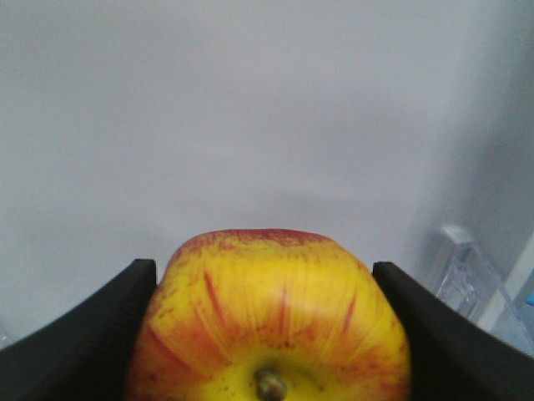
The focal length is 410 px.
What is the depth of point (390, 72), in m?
0.176
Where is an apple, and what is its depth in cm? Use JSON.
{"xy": [265, 315], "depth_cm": 8.4}
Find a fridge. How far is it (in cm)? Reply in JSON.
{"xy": [368, 124], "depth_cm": 18.8}
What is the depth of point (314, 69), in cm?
17.7
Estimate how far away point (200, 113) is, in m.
0.184
